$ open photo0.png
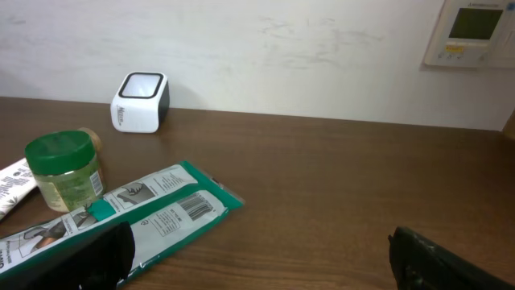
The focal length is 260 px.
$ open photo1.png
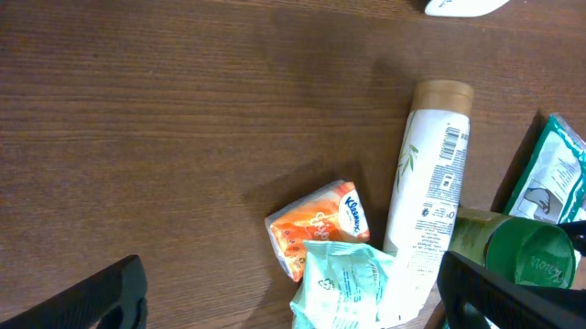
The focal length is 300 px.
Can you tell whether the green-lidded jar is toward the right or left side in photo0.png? Left.
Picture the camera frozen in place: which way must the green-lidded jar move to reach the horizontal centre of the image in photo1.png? Left.
